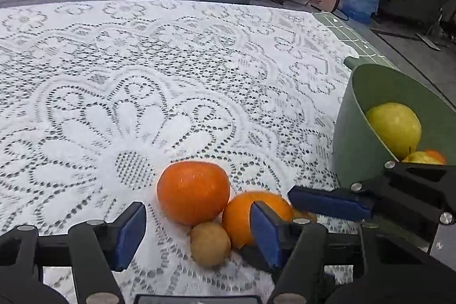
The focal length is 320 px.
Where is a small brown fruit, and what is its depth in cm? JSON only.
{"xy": [211, 245], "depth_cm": 18.1}
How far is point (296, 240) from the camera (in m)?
0.102
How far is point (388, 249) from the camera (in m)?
0.079
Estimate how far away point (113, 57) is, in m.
0.325
